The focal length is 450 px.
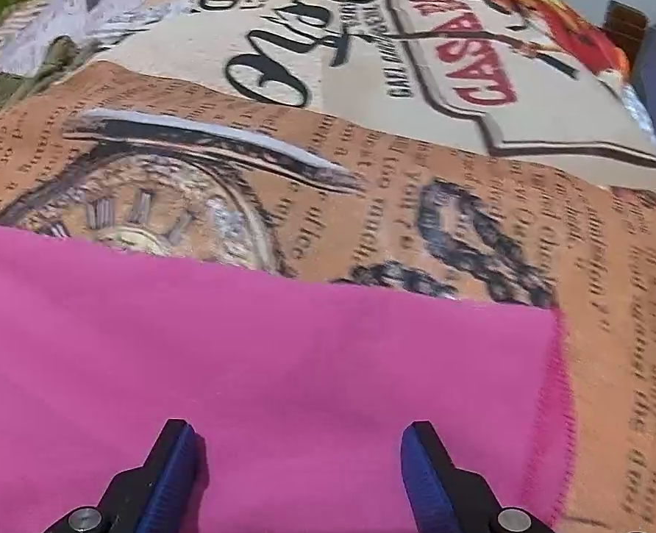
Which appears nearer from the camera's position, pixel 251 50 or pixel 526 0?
pixel 251 50

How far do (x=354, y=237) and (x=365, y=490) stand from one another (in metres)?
0.092

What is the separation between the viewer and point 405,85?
24.8cm

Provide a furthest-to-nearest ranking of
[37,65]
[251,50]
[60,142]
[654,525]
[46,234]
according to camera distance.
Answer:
[37,65] > [251,50] > [60,142] > [46,234] > [654,525]

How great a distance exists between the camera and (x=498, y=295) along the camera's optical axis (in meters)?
0.151

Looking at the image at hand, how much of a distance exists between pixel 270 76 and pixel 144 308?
16.7cm

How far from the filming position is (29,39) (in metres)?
0.426

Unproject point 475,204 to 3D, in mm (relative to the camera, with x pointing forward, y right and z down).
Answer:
(172, 58, -25)

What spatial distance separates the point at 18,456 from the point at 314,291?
3.98 inches

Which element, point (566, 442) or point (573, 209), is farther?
point (573, 209)

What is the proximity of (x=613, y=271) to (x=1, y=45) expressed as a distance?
1.025 m

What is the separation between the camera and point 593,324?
14.1cm

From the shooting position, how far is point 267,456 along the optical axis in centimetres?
10.7

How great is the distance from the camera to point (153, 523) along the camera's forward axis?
2.76 inches

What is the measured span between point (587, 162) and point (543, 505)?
0.171 metres

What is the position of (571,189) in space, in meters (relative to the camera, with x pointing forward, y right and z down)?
(0.187, 0.112, -0.038)

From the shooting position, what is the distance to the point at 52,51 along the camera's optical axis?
1.101 ft

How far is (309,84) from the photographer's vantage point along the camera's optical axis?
0.794 ft

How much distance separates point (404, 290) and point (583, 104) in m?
0.182

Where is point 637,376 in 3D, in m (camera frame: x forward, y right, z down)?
(0.131, 0.111, 0.035)

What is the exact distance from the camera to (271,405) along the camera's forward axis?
0.384 feet

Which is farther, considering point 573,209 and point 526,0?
point 526,0

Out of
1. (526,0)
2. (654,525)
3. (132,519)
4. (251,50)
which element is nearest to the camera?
(132,519)
